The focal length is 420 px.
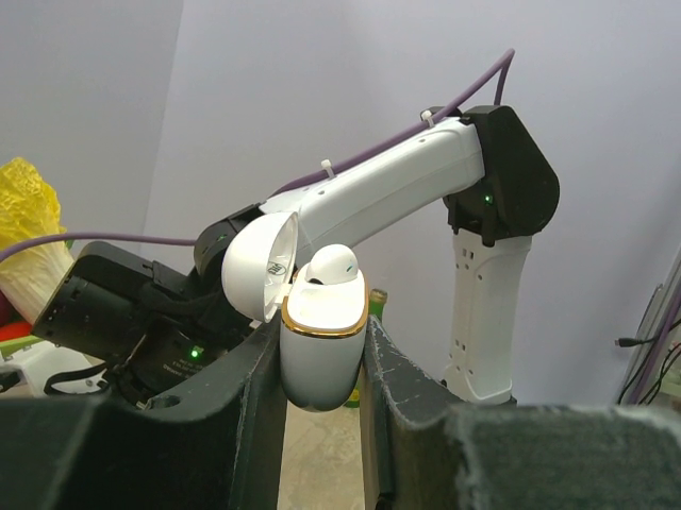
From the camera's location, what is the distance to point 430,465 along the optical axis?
0.04 m

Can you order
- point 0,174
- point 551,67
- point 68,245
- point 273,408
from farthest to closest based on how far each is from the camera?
point 551,67 > point 68,245 > point 0,174 > point 273,408

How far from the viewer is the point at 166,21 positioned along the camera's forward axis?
840 millimetres

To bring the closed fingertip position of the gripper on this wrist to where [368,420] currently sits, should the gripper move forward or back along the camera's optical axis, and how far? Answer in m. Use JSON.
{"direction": "back", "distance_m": 0.062}

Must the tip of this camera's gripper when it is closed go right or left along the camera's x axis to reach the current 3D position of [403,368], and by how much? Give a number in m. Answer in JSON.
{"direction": "right", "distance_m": 0.021}

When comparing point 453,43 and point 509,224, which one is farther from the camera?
point 453,43

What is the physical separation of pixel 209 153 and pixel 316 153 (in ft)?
0.82

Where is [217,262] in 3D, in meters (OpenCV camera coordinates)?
(-0.085, 0.003, 0.272)

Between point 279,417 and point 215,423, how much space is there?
0.06 meters

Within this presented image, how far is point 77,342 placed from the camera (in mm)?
254

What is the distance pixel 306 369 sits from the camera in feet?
0.33

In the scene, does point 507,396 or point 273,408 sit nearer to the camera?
point 273,408

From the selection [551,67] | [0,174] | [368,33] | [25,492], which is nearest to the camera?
[25,492]

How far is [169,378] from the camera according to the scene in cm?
28.1

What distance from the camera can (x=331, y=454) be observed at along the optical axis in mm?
526

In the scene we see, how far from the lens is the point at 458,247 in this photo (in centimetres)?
41.7

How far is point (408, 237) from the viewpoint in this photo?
2.565ft

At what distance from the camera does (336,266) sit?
0.393 ft

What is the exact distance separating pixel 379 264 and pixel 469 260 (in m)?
0.40

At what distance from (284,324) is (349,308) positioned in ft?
0.06

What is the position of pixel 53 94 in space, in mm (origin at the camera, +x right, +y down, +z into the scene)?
(-487, -273, 680)

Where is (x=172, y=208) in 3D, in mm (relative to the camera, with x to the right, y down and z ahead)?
(-395, -113, 936)

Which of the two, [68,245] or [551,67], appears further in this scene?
[551,67]

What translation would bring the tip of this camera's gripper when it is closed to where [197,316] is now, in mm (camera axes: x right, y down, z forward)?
(-90, 14, 124)

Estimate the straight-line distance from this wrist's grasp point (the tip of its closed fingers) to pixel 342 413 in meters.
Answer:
0.52

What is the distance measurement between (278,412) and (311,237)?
0.20 metres
